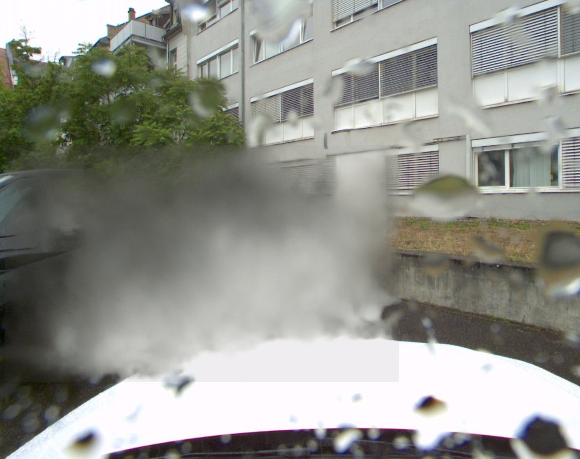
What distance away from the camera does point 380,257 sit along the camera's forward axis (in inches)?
223

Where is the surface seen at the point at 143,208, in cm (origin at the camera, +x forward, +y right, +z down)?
(410, -146, -22)

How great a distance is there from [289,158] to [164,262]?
12100 mm

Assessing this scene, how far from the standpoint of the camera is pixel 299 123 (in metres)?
15.2

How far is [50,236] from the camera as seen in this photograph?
11.6 ft

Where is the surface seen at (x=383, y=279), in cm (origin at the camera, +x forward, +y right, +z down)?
(562, 141, 72)

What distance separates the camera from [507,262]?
14.0ft

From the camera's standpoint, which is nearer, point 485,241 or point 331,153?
point 485,241

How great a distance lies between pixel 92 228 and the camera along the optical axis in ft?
12.2

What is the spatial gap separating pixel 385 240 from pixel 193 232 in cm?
357

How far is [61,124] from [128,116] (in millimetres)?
2099

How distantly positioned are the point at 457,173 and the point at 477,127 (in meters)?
1.33

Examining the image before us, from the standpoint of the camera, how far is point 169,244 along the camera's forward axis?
414cm

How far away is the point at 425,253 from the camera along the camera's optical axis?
5138 millimetres

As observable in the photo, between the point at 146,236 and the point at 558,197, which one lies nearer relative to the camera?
the point at 146,236

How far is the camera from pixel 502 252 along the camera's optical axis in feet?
15.9

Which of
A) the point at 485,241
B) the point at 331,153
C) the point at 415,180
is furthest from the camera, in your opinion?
the point at 331,153

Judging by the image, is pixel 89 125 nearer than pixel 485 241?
No

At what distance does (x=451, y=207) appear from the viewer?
994cm

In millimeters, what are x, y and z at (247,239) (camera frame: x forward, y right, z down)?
(4919, -501, 113)

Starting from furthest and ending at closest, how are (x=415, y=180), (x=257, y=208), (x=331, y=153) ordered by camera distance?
1. (x=331, y=153)
2. (x=415, y=180)
3. (x=257, y=208)

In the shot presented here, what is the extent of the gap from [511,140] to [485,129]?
732 millimetres

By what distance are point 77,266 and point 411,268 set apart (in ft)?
12.8
